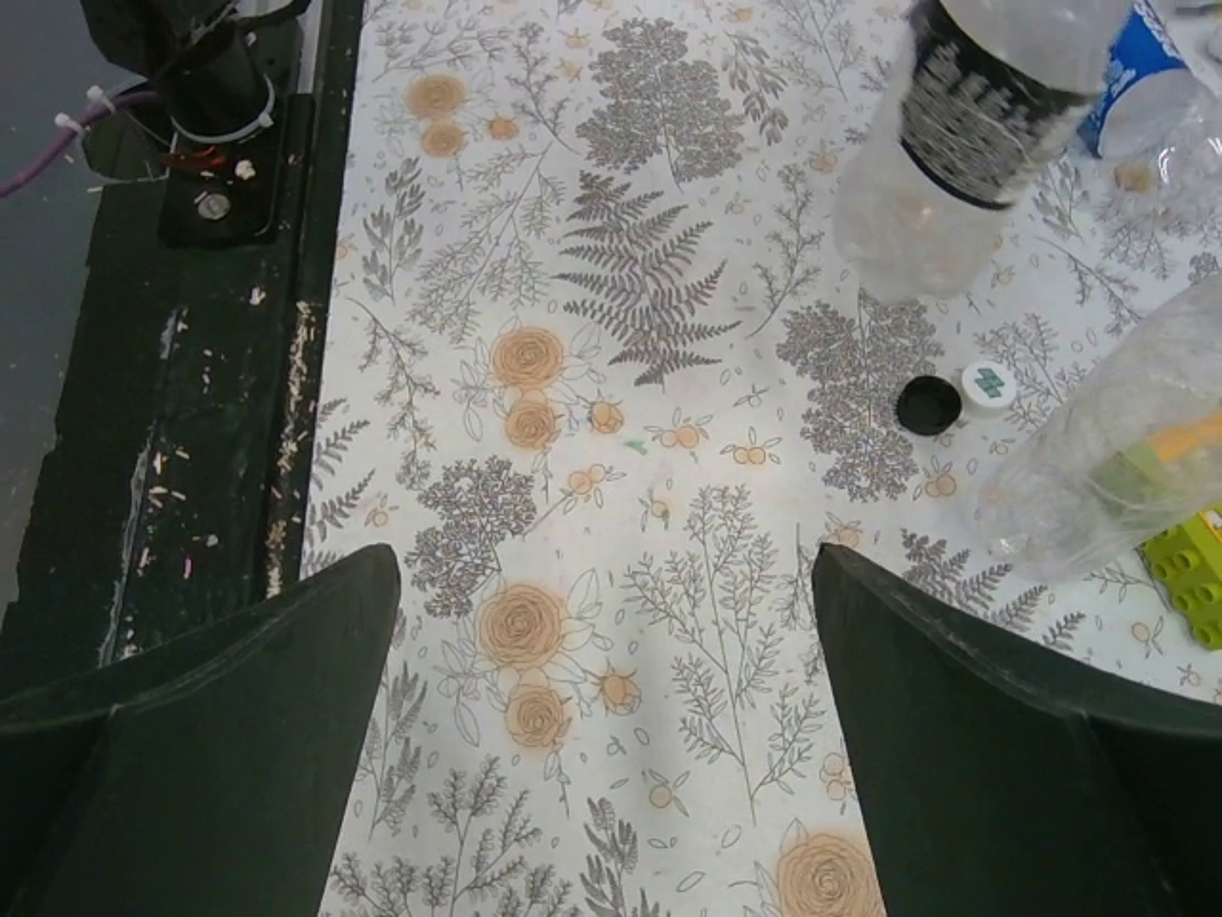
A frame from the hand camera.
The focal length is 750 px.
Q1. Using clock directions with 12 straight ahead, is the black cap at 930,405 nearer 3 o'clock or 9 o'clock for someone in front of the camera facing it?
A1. 9 o'clock

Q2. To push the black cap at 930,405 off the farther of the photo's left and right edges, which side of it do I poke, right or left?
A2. Right

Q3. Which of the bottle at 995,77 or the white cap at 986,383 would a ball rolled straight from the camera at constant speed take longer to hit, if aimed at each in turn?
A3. The white cap

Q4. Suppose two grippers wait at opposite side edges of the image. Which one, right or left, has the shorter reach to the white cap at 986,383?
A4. Right

